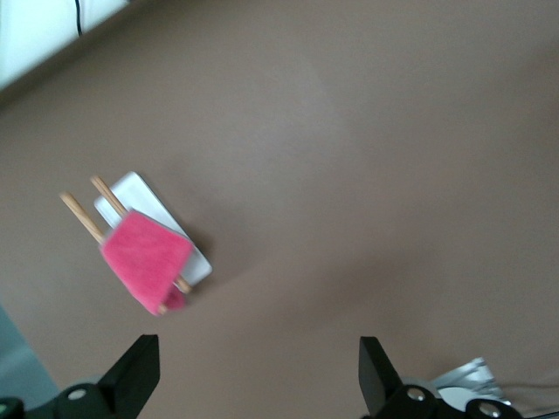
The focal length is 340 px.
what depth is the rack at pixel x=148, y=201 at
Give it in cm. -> About 64.5 cm from the camera.
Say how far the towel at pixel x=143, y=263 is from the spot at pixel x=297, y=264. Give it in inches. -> My estimate is 10.8 in.
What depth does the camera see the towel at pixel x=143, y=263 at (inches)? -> The depth is 21.0 in.
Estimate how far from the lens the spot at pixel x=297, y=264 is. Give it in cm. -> The depth is 64.9 cm.
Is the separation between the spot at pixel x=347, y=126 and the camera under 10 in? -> no
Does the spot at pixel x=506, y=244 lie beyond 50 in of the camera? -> no
